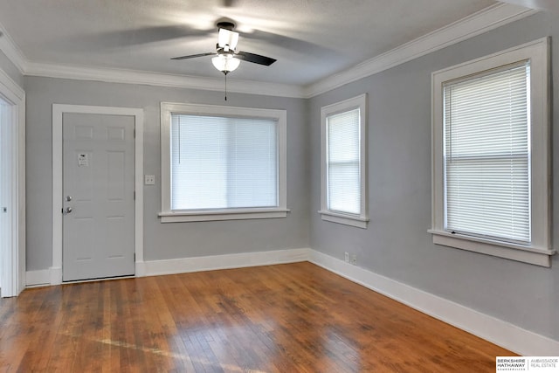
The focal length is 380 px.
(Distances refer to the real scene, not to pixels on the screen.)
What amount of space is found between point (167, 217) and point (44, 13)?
2.60 meters

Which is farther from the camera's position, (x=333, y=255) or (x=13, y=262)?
(x=333, y=255)

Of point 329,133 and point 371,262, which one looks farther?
point 329,133

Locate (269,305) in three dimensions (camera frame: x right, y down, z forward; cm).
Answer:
(-10, 117, 371)

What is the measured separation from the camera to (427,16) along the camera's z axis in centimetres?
300

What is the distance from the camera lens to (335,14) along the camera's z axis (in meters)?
2.97

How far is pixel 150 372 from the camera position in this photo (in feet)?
7.95

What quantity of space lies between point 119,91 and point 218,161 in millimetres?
1490

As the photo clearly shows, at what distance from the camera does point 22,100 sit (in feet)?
13.5

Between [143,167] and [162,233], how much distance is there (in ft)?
2.88

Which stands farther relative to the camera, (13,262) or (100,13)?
(13,262)

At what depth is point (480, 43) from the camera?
9.80 feet

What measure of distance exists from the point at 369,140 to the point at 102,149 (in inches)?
124

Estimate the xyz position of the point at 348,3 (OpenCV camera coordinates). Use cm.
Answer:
(51, -135, 278)

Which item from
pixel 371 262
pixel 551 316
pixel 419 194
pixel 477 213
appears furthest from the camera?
pixel 371 262

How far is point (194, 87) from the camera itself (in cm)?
493

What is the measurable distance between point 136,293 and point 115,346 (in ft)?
4.31

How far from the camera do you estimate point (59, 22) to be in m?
3.11

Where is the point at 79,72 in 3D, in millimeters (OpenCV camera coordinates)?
(-2326, -1334, 4398)

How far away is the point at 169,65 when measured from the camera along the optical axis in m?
4.36

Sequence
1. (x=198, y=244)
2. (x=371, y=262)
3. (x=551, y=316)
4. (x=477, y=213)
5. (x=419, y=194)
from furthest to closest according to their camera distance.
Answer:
(x=198, y=244)
(x=371, y=262)
(x=419, y=194)
(x=477, y=213)
(x=551, y=316)

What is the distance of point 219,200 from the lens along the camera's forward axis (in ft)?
16.9

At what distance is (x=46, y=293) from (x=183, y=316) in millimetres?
1774
